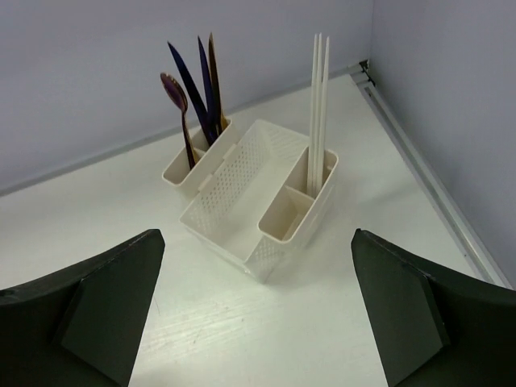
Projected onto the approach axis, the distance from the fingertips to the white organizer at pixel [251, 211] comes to 9.3 in.
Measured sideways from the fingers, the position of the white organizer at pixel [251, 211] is 0.3 in left.
